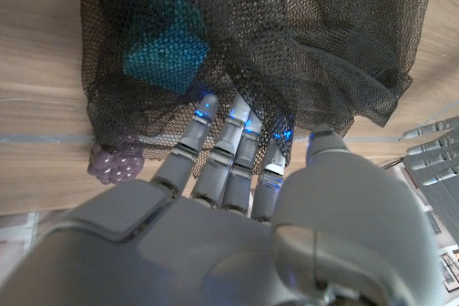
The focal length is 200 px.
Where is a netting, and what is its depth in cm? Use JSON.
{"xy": [311, 51], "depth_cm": 24.7}
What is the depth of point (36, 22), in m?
0.171
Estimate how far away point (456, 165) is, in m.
0.374
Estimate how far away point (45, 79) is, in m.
0.211
